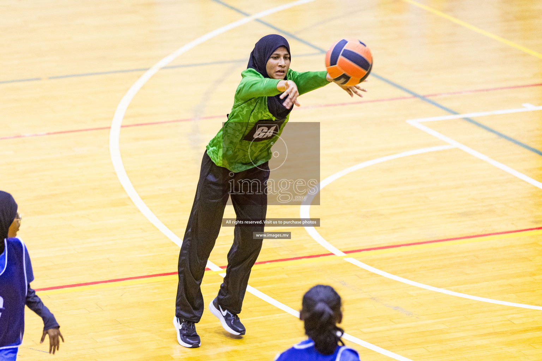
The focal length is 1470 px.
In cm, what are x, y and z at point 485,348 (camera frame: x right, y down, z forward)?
(153, 120, 1050)

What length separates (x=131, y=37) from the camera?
26172 mm

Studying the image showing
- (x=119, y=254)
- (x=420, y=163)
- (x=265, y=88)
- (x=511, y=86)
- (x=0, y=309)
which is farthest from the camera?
(x=511, y=86)

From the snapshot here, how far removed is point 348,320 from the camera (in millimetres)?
11328

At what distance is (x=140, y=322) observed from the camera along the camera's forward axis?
11.2m

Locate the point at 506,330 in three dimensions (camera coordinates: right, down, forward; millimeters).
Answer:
(1750, 1115, 10953)

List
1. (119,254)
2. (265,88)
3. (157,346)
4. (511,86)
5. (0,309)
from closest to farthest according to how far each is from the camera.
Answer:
1. (0,309)
2. (265,88)
3. (157,346)
4. (119,254)
5. (511,86)

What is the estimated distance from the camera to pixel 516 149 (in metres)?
17.9

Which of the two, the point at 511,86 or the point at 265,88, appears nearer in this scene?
the point at 265,88

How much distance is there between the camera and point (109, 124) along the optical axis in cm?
1919

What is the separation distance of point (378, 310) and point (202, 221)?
193 cm

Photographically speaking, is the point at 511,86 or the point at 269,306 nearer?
the point at 269,306

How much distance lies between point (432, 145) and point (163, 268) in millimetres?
6194

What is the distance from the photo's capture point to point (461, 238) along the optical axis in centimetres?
1393

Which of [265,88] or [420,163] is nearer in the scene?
[265,88]

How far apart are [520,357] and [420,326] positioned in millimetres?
1015

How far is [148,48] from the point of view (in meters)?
25.0

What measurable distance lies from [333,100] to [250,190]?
438 inches

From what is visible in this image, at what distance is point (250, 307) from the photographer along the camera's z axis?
1172cm

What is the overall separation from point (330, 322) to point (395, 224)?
873 cm

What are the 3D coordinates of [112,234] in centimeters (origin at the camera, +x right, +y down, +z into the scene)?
(-150, 52, 1398)

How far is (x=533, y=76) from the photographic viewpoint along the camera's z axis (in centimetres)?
2261

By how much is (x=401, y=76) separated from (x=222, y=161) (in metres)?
13.1
